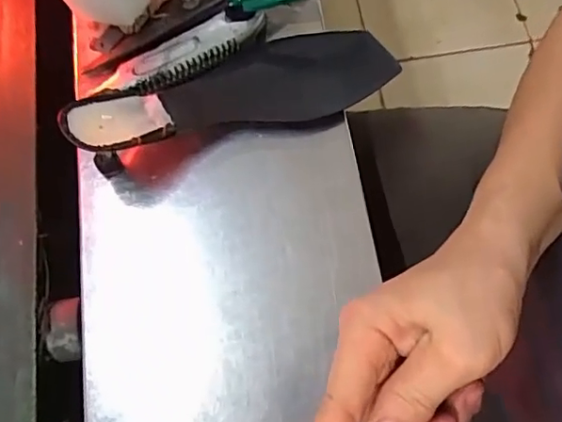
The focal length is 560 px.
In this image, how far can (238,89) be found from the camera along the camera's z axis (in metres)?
0.415

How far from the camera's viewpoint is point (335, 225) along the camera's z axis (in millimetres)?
392

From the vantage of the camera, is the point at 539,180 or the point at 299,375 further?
the point at 299,375

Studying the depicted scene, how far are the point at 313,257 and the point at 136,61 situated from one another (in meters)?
0.196

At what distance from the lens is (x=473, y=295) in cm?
24.4

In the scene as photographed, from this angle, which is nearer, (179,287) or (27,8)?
(179,287)

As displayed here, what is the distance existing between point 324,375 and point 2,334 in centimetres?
21.9

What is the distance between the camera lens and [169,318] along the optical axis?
1.193 feet

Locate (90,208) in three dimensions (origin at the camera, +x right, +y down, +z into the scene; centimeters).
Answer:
(-13.2, -0.2, 39.3)

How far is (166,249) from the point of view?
38.4cm

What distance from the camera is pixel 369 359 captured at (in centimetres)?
24.7

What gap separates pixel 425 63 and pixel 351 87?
3.583 feet

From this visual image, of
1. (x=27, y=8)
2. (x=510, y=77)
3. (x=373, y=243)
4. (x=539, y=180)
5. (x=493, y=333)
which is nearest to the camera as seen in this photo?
(x=493, y=333)

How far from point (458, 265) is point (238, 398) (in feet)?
0.543

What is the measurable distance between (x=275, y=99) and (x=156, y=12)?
0.438ft

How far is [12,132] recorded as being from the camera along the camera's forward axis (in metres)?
0.438

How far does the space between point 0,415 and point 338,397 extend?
0.794 feet

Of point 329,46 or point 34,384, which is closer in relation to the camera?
point 34,384

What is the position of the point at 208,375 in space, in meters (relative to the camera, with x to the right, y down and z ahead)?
(-0.045, 0.101, 0.346)

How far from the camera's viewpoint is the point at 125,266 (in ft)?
1.242

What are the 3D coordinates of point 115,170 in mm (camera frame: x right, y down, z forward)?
(-118, -28, 401)

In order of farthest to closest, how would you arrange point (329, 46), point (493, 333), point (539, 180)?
point (329, 46) → point (539, 180) → point (493, 333)

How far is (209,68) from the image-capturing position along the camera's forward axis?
1.384ft
